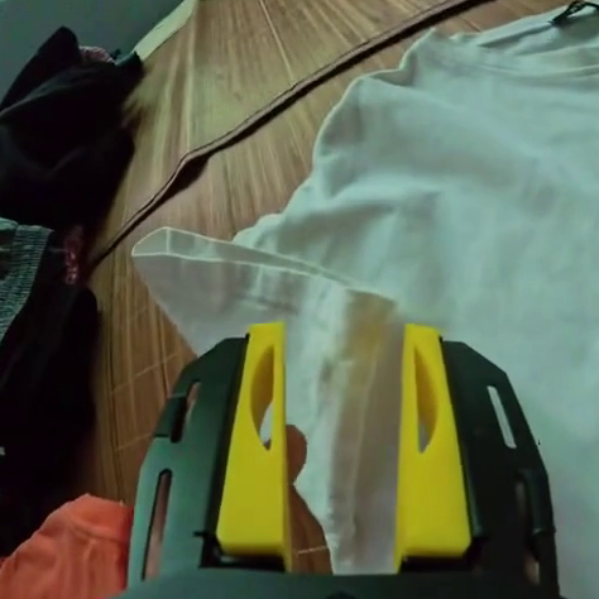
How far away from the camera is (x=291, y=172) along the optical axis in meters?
0.34

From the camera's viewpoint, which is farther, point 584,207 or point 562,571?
point 584,207

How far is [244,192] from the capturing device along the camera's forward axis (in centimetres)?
36.7

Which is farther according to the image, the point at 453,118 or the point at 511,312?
the point at 453,118

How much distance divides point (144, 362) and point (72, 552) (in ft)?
0.72

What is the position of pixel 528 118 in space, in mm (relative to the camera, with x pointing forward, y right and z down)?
(220, 170, -144)

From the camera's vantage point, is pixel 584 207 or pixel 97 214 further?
pixel 97 214

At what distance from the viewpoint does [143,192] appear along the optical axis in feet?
1.67

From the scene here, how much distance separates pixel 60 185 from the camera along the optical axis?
1.730 feet

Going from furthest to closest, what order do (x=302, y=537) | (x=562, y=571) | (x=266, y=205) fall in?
1. (x=266, y=205)
2. (x=302, y=537)
3. (x=562, y=571)

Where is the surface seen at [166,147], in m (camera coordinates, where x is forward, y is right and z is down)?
(0.517, -0.210, -0.238)

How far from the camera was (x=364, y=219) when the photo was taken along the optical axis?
0.898 feet

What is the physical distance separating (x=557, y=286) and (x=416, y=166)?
0.465 ft

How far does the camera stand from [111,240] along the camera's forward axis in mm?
523

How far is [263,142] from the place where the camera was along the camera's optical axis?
380 mm

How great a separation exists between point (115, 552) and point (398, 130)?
1.354 ft

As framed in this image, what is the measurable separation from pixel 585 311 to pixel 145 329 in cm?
42.0

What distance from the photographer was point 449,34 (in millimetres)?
289

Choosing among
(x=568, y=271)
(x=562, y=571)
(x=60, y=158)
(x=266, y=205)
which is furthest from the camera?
(x=60, y=158)

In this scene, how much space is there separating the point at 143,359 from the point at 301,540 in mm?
272

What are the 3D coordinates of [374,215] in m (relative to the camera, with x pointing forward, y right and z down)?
(0.270, 0.057, -0.066)

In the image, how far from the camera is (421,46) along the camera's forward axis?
29.2 cm

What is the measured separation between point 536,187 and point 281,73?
1.135 feet
